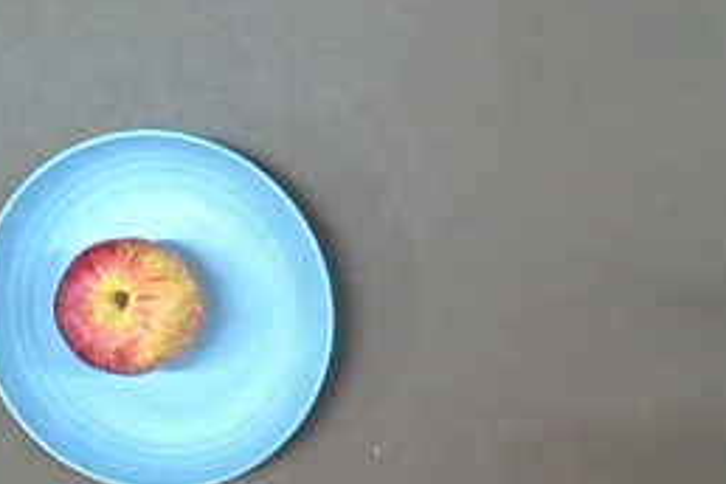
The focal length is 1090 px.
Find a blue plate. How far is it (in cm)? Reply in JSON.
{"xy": [187, 426], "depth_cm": 61.8}
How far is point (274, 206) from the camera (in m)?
0.59
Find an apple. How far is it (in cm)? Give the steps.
Position in the image: (130, 294)
Endpoints: (54, 305), (201, 305)
Span in the image = 201 − 54 = 147 px
Actual span ≈ 7.5 cm
Distance from the camera = focal length × actual span / span in the image = 1090 × 7.5 / 147 = 55.6 cm
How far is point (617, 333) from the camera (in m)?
0.60
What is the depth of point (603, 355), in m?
0.60
